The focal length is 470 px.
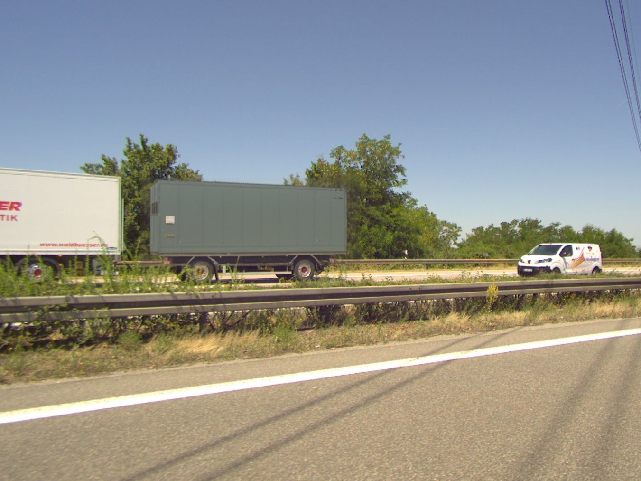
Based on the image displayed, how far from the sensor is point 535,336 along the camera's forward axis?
7.59m

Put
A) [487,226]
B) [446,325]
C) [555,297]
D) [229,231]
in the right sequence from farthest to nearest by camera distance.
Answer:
[487,226] → [229,231] → [555,297] → [446,325]

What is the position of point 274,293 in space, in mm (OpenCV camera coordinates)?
(-744, 844, 7766)

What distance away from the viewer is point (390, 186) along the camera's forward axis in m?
38.7

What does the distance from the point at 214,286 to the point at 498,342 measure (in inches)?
180

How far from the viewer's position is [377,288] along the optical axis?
852cm

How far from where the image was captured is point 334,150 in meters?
33.9

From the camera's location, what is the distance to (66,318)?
6.36 m

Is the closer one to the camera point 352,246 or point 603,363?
point 603,363

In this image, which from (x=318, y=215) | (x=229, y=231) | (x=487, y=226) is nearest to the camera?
(x=229, y=231)

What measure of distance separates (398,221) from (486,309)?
26.9 metres

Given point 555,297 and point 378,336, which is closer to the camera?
point 378,336

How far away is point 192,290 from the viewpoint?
6.87 meters

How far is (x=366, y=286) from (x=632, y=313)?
6.83 meters

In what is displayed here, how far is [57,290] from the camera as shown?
20.7 feet

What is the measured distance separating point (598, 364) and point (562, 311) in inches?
192

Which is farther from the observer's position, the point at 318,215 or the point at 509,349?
the point at 318,215

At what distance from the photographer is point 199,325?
7.28 metres

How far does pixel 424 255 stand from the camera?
36.6m

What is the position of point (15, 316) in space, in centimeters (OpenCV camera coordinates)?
(-376, 91, 604)

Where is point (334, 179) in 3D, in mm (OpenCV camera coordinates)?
(1082, -4374, 34945)

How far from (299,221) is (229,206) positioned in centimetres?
309

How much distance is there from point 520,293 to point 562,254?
14.3 meters
